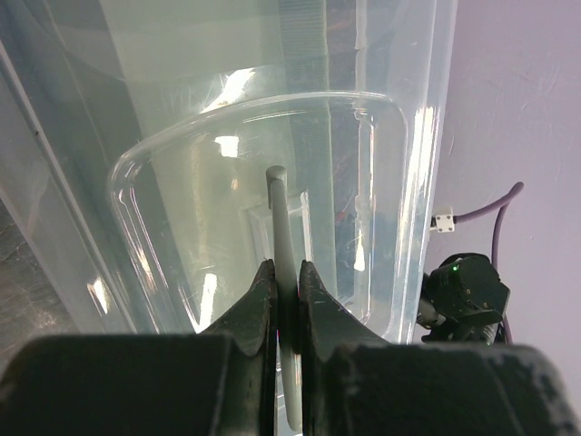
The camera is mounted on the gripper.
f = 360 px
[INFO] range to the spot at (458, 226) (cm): 83.5
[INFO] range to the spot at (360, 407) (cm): 3.0
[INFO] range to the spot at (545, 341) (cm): 78.8
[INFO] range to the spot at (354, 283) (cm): 43.9
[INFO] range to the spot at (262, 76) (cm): 31.1
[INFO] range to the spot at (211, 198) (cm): 33.9
